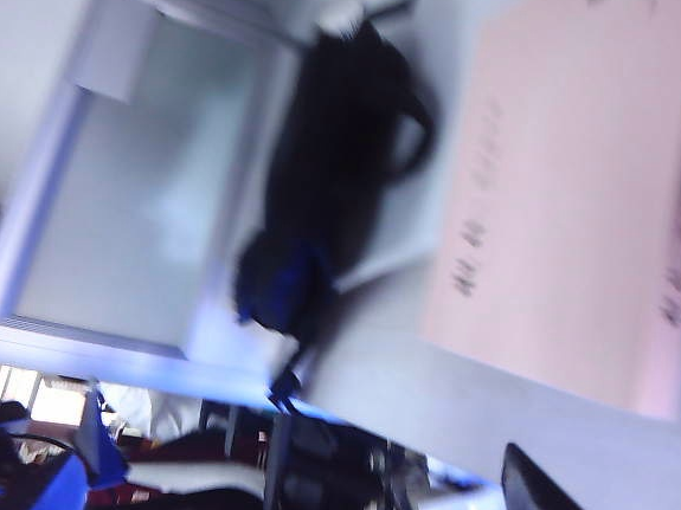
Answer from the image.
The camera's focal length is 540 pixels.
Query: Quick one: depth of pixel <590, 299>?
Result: 21.0 centimeters
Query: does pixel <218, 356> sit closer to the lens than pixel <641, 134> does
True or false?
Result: False
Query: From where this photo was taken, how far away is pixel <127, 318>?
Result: 82.4 centimeters
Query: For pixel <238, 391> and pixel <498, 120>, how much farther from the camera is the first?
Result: 54.2 centimeters
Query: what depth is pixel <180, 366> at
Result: 82.1 centimeters
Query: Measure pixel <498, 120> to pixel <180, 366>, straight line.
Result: 66.0 centimeters
